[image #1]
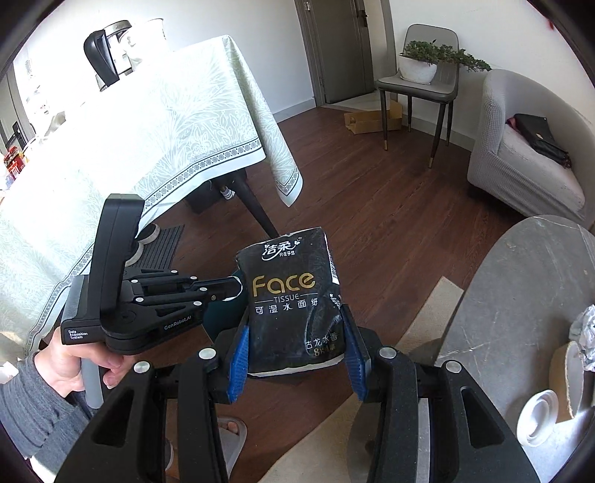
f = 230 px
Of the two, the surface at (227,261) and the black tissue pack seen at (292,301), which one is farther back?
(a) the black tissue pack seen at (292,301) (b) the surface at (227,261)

(b)

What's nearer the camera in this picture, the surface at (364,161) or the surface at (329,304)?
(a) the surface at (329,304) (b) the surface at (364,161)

(a)

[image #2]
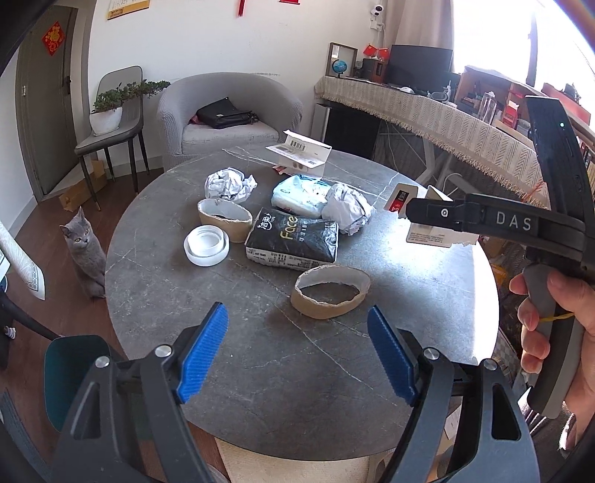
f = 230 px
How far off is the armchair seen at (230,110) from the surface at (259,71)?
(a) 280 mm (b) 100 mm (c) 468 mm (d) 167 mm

(c)

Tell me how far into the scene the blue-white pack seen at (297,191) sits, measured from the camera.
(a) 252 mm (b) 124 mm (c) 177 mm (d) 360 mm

(a)

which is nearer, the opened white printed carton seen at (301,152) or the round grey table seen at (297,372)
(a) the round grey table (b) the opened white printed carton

(a)

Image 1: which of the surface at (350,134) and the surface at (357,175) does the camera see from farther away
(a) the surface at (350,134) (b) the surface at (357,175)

(a)

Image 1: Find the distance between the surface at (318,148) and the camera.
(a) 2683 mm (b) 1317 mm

(b)

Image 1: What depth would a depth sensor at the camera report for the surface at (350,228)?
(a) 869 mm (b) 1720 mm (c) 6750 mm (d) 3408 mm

(a)

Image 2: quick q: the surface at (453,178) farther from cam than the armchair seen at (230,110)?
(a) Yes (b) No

(b)

